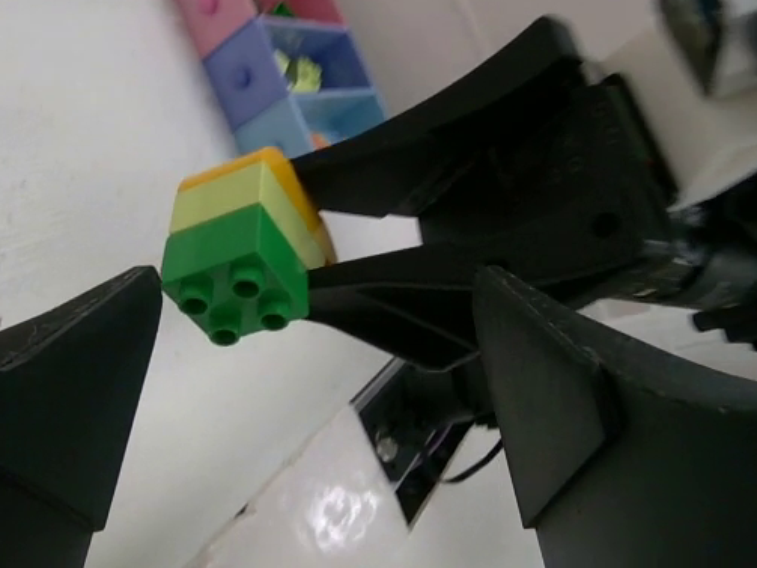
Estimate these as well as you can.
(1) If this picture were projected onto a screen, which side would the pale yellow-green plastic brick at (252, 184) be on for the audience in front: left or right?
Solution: left
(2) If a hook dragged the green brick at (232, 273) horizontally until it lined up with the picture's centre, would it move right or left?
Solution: right
